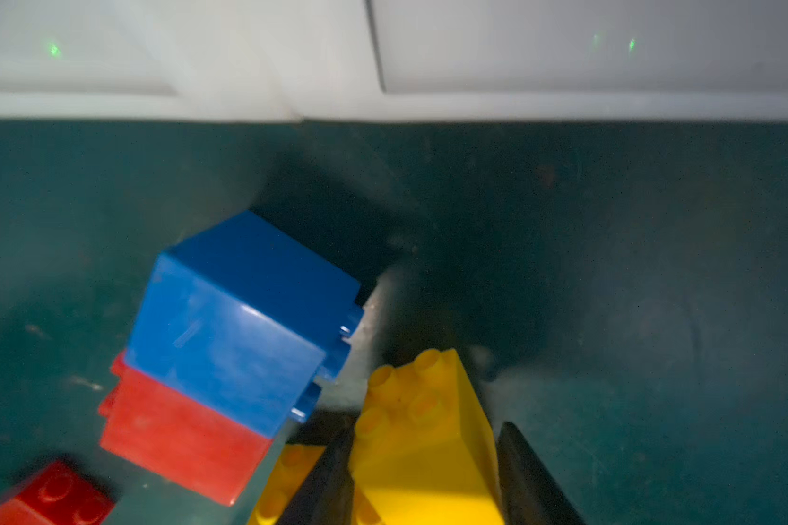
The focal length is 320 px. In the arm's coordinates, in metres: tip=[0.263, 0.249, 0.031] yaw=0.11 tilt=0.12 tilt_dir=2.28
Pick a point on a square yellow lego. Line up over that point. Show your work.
Square yellow lego: pixel (422, 461)
Going straight down, the gripper lands at: (414, 447)
Error right in the picture ≈ 0.003 m
Error up in the picture ≈ 0.010 m (as if seen from straight overhead; perspective puts the point's pixel below the landing spot)
Picture right, in the arm's axes = (cos(yaw), sin(yaw)) = (cos(0.11), sin(0.11)) = (0.994, 0.110)
Picture up, in the arm's axes = (-sin(yaw), cos(yaw)) = (-0.110, 0.994)
Move = error right × picture right + error up × picture up = 0.003 × (0.994, 0.110) + 0.010 × (-0.110, 0.994) = (0.002, 0.010) m
New position = tip + move = (0.263, 0.249) + (0.002, 0.010) = (0.265, 0.259) m
Length of the move = √(0.002² + 0.010²) = 0.010 m
Lined up before moving (within 0.02 m)? 0.010 < 0.02, so yes
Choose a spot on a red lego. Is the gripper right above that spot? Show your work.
Red lego: pixel (41, 522)
Going straight down, the gripper lands at: (414, 447)
Error right in the picture ≈ -0.150 m
Error up in the picture ≈ -0.054 m
Picture right, in the arm's axes = (cos(yaw), sin(yaw)) = (cos(0.11), sin(0.11)) = (0.994, 0.110)
Picture up, in the arm's axes = (-sin(yaw), cos(yaw)) = (-0.110, 0.994)
Move = error right × picture right + error up × picture up = -0.150 × (0.994, 0.110) + (-0.054) × (-0.110, 0.994) = (-0.143, -0.070) m
New position = tip + move = (0.263, 0.249) + (-0.143, -0.070) = (0.120, 0.179) m
Length of the move = √((-0.143)² + (-0.070)²) = 0.159 m
Lined up (within 0.02 m)? 0.159 ≥ 0.02, so no
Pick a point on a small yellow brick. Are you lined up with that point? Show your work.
Small yellow brick: pixel (299, 457)
Going straight down, the gripper lands at: (414, 447)
Error right in the picture ≈ -0.043 m
Error up in the picture ≈ -0.020 m
Picture right, in the arm's axes = (cos(yaw), sin(yaw)) = (cos(0.11), sin(0.11)) = (0.994, 0.110)
Picture up, in the arm's axes = (-sin(yaw), cos(yaw)) = (-0.110, 0.994)
Move = error right × picture right + error up × picture up = -0.043 × (0.994, 0.110) + (-0.020) × (-0.110, 0.994) = (-0.041, -0.025) m
New position = tip + move = (0.263, 0.249) + (-0.041, -0.025) = (0.222, 0.224) m
Length of the move = √((-0.041)² + (-0.025)²) = 0.048 m
Lined up (within 0.02 m)? 0.048 ≥ 0.02, so no
